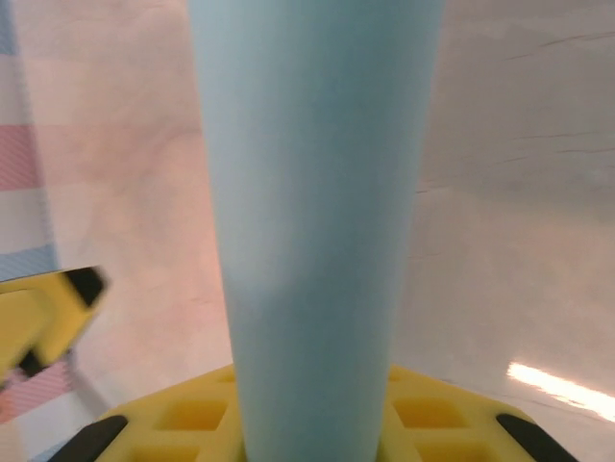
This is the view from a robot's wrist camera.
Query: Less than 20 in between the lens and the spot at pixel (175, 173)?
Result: Yes.
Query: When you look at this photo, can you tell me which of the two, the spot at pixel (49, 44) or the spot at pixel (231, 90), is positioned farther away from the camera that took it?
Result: spot at pixel (49, 44)
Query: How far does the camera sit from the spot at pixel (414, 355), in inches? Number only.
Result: 6.6
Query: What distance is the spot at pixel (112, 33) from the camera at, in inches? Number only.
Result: 11.1
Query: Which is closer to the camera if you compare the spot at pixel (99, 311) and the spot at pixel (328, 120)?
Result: spot at pixel (328, 120)
